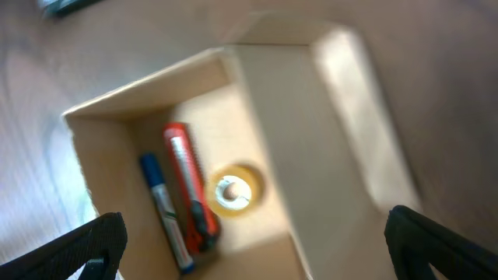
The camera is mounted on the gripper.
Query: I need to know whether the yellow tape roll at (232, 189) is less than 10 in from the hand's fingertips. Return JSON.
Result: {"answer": true}
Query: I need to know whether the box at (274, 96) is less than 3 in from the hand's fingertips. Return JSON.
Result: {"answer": false}
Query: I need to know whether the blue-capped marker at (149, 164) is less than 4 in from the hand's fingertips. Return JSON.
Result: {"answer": false}
